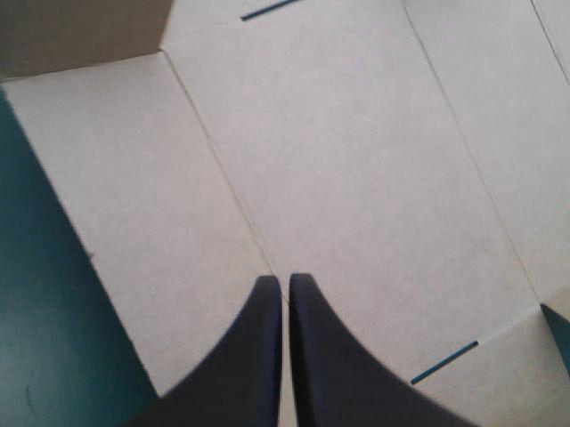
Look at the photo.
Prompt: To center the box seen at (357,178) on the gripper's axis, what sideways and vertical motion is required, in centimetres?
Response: right by 5.3 centimetres, down by 2.8 centimetres

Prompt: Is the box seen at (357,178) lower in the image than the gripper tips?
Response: no

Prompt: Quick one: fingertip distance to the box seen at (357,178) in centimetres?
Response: 19.9 centimetres

